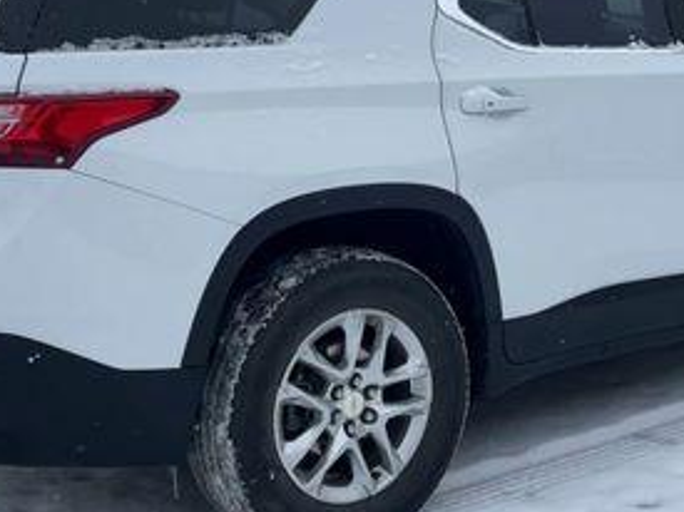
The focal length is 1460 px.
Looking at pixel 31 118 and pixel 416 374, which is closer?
pixel 31 118

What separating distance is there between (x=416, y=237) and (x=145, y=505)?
1.15 meters

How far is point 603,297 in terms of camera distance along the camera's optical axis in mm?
4382

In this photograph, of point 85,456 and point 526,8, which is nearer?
point 85,456

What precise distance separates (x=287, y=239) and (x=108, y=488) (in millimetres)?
1154

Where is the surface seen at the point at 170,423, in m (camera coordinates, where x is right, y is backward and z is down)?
(-0.42, -3.60, 0.41)

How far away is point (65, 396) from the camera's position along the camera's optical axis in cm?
346

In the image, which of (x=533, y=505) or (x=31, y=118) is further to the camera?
(x=533, y=505)

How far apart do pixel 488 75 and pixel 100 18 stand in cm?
113

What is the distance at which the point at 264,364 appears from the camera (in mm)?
3677

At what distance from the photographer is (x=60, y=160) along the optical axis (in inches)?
132

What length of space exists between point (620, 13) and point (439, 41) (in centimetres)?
83

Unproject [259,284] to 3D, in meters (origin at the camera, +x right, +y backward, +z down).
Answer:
(-0.21, -3.75, 0.07)

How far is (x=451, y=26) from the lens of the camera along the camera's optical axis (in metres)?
4.04

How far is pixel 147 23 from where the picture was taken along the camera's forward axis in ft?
11.8

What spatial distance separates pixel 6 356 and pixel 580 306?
5.75ft

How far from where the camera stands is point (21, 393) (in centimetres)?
343

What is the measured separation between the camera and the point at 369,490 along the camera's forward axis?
12.9 feet

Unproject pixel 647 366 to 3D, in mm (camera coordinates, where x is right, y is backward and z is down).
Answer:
(1186, -5644, 429)

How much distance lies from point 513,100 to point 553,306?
632mm

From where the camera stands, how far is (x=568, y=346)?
4.37 meters
